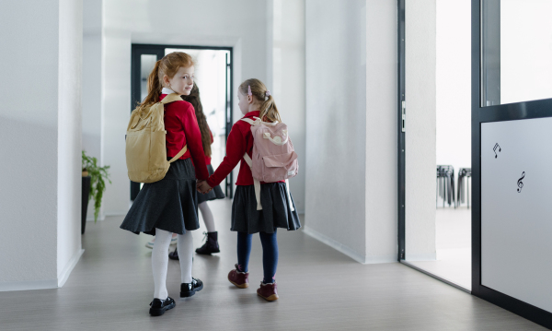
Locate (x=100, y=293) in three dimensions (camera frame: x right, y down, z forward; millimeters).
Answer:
(-909, 663, 2260)

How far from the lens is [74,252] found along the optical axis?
2939 mm

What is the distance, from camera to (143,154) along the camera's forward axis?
1896mm

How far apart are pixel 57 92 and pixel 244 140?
1.05m

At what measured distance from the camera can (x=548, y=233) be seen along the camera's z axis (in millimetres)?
1820

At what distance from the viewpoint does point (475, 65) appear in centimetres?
225

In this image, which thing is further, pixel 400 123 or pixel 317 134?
pixel 317 134

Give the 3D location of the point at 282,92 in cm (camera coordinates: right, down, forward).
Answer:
(9, -91, 546)

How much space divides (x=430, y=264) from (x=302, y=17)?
3.65 metres

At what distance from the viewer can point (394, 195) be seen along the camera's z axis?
2996 mm

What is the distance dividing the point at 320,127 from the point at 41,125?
226 centimetres

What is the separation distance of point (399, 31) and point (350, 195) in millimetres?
1192

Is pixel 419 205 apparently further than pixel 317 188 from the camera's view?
No

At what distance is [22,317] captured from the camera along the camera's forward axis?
1.91 m

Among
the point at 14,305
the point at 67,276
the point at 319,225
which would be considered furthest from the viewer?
the point at 319,225

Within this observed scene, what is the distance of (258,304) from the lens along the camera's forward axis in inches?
82.6

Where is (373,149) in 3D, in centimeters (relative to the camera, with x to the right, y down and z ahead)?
(67, -11, 297)

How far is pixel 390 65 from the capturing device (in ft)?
9.77

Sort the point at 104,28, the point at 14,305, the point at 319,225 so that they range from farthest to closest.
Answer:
1. the point at 104,28
2. the point at 319,225
3. the point at 14,305

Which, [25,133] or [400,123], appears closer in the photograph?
[25,133]

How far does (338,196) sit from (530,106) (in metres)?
1.74

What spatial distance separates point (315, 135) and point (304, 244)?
103 cm

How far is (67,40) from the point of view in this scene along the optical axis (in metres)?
2.61
